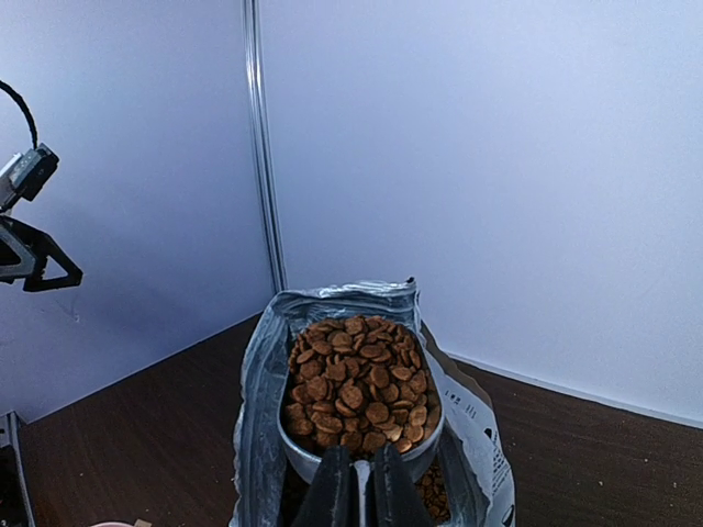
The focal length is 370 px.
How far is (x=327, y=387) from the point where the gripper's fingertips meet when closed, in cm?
3.6

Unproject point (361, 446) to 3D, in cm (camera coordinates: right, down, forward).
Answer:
(0.2, 5.7, 10.5)

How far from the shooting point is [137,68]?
58.1 centimetres

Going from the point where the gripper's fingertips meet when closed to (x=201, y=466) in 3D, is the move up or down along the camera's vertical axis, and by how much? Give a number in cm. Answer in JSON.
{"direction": "down", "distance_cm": 22.9}

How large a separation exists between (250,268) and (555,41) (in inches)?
31.70

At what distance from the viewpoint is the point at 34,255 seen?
0.293 metres

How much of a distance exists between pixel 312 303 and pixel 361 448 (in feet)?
0.397

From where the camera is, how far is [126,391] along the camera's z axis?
581mm

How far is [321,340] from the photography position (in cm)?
14.7

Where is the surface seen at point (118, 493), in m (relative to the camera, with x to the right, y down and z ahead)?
(-0.324, 0.315, 0.365)

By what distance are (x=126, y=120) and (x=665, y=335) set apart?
997 millimetres

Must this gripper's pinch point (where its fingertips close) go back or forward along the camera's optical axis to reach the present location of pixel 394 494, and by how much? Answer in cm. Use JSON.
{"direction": "back", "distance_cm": 2.5}

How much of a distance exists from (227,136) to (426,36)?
0.490m

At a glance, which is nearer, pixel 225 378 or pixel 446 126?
pixel 446 126

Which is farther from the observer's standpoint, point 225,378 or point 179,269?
point 179,269

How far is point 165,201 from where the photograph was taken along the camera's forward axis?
701mm

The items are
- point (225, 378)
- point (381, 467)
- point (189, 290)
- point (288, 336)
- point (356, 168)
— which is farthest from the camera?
point (189, 290)

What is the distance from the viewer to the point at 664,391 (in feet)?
1.395

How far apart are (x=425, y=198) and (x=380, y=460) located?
1.912 ft

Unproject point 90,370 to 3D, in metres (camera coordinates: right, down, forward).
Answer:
(-0.544, 0.224, 0.605)

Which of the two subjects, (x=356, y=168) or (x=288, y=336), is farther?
(x=356, y=168)

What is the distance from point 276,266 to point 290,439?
867 millimetres

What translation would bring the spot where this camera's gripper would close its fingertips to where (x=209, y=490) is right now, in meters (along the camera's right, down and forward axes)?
(-0.193, 0.242, 0.302)

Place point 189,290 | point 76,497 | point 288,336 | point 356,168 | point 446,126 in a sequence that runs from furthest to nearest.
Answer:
point 189,290, point 356,168, point 446,126, point 76,497, point 288,336

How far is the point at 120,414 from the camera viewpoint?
1.704 ft

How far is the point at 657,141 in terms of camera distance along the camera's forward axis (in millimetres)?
366

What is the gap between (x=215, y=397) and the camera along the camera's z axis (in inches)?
22.70
